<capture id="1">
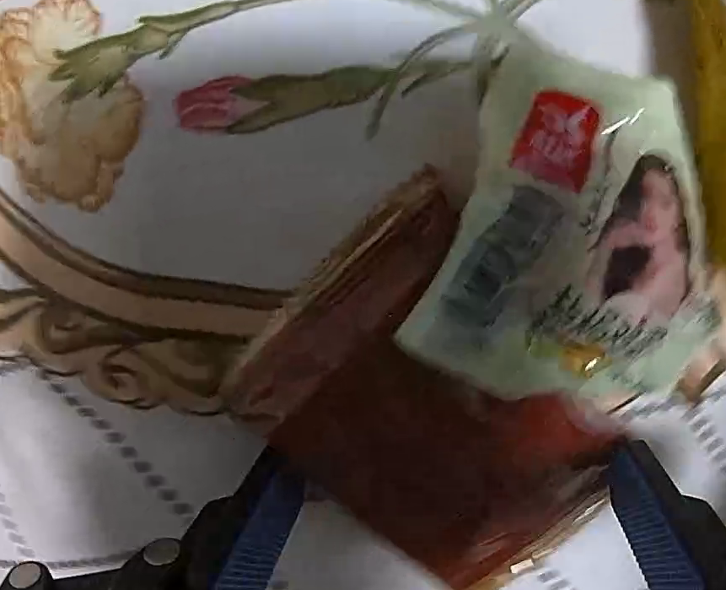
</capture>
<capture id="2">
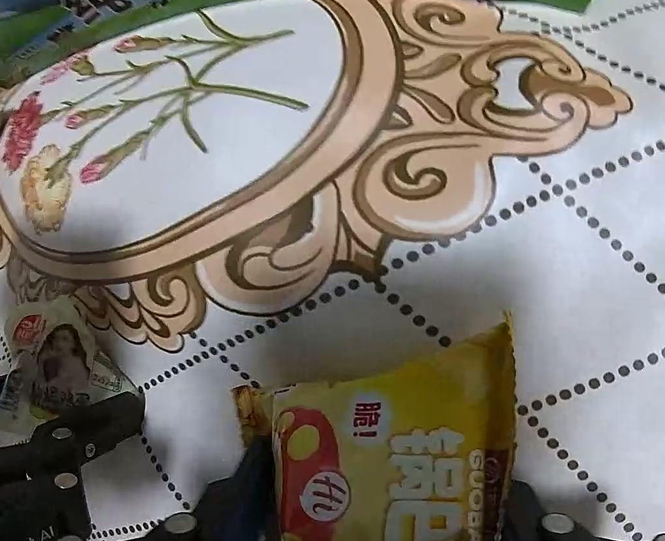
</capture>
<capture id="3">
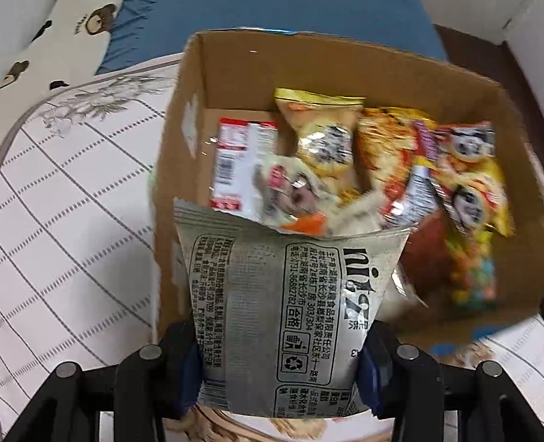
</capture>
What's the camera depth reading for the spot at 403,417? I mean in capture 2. approximately 86 mm
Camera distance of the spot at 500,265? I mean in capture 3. approximately 252 mm
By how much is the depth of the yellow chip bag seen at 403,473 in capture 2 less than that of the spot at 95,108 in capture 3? 208 mm
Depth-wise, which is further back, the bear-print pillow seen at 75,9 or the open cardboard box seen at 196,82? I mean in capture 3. the bear-print pillow
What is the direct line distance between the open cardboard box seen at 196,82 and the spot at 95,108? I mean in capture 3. approximately 154 mm
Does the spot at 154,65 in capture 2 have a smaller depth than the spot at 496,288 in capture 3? yes
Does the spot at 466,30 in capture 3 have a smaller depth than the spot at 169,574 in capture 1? no
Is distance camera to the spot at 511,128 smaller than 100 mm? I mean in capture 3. no
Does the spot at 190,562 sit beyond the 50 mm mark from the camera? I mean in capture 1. yes
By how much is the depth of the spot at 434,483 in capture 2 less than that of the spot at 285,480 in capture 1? 25 mm
